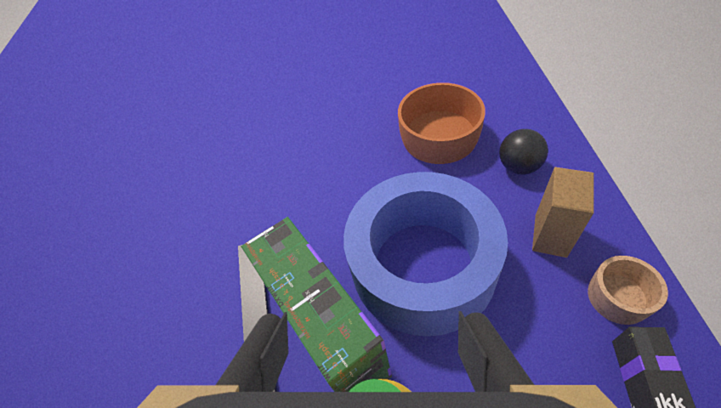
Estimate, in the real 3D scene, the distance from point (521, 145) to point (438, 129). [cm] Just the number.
9

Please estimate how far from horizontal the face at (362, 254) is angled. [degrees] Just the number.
0

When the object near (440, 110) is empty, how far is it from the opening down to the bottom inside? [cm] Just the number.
3

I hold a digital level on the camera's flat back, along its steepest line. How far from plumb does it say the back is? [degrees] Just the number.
53

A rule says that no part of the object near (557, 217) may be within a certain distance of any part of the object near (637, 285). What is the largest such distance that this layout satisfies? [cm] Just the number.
2

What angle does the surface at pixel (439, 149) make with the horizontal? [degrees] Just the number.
88

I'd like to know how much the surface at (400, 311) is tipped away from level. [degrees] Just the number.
89

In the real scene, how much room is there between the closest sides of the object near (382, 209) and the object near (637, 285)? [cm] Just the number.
6

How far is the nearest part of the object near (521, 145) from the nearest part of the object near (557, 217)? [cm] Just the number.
3

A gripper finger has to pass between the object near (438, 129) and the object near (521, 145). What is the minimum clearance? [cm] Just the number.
2

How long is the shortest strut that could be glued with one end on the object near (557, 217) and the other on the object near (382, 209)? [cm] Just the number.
3

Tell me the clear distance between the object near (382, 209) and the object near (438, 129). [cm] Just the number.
5

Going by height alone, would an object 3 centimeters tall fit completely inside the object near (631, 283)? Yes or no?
no

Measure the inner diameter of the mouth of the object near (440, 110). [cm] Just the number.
7

